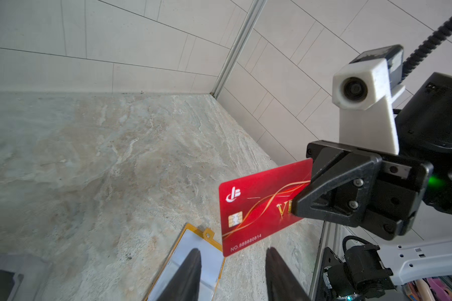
Query: Figure out whether the mustard-yellow card holder seen at [188, 242] lies left or right of the hand.
Result: left
Query: Let me know the depth of the mustard-yellow card holder seen at [188, 242].
Result: 33 cm
